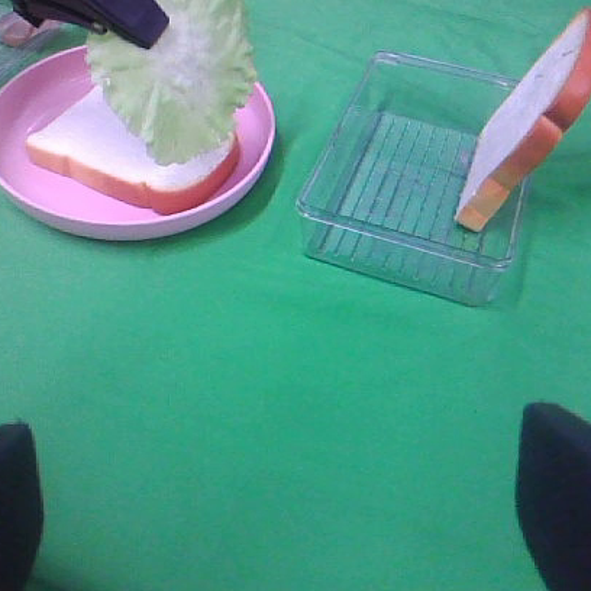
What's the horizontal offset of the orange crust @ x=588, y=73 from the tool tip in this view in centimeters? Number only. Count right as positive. 18.7
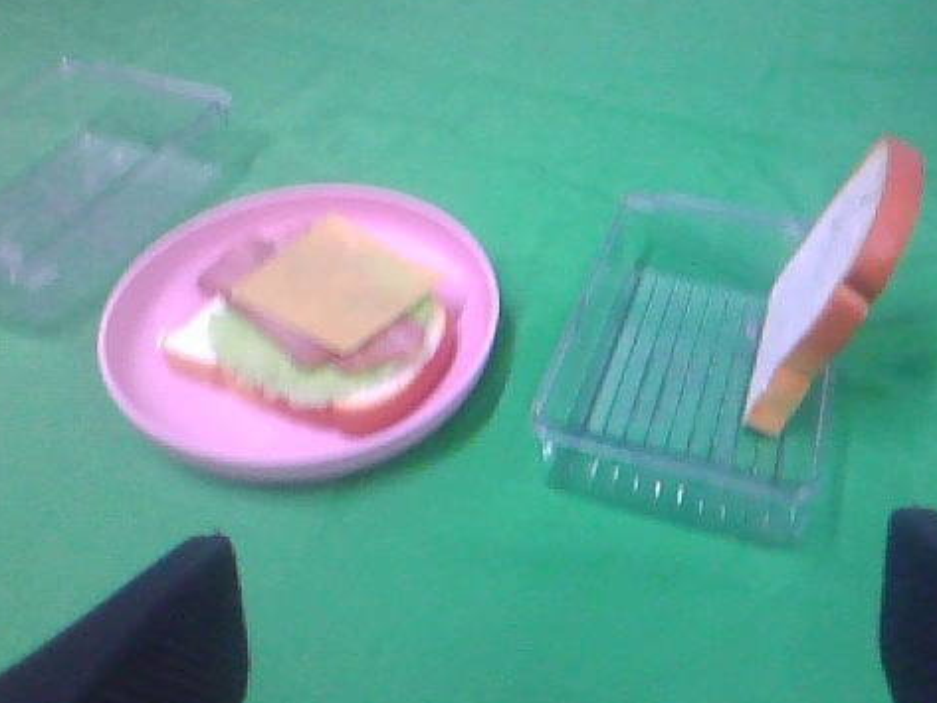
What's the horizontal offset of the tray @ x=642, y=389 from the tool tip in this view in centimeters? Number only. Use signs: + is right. 5.9
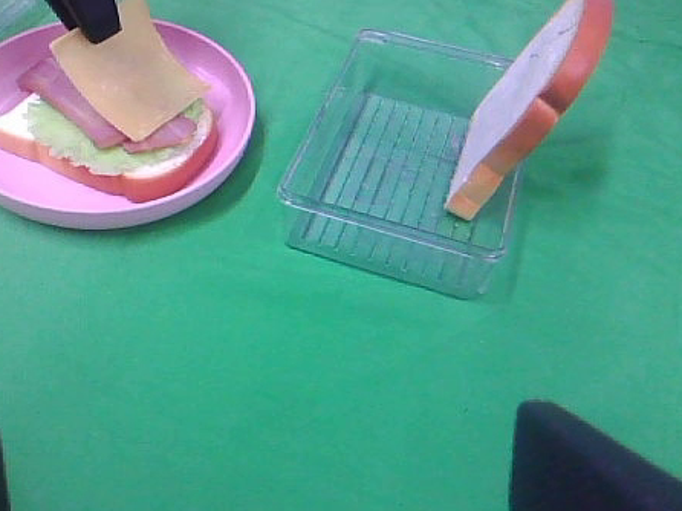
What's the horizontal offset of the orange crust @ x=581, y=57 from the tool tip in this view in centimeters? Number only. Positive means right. 18.4
